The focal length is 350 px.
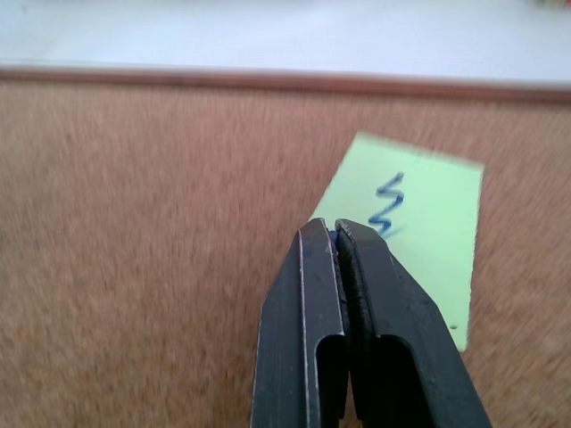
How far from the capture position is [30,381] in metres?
0.098

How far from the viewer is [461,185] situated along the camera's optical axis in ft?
0.428

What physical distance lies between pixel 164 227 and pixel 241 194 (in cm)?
3.2

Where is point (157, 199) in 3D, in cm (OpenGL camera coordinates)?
(-5.0, 0.6, -14.2)

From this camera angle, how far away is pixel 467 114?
16.1 cm

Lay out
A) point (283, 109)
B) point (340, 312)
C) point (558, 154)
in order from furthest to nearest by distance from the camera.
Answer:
1. point (283, 109)
2. point (558, 154)
3. point (340, 312)

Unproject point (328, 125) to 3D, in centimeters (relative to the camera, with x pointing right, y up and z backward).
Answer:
(2.2, 4.2, -16.5)

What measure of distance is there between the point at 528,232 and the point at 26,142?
0.752 ft

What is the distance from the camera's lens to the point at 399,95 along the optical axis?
0.177 meters

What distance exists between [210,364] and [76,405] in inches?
1.45

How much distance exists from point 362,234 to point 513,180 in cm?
8.5

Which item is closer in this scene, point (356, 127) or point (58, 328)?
point (58, 328)

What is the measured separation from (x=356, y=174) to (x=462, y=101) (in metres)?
0.075

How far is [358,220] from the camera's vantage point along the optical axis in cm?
11.9

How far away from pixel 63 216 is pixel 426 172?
0.476ft

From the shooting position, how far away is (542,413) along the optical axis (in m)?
0.081

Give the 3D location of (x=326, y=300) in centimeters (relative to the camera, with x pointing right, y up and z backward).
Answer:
(0.8, -1.6, -6.4)

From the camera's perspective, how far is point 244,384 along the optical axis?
9.1 centimetres

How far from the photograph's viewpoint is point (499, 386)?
8.5 centimetres

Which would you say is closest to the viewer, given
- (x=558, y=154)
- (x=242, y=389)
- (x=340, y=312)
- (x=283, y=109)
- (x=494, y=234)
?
(x=340, y=312)

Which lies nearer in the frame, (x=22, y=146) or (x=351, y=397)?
(x=351, y=397)

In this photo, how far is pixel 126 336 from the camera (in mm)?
104
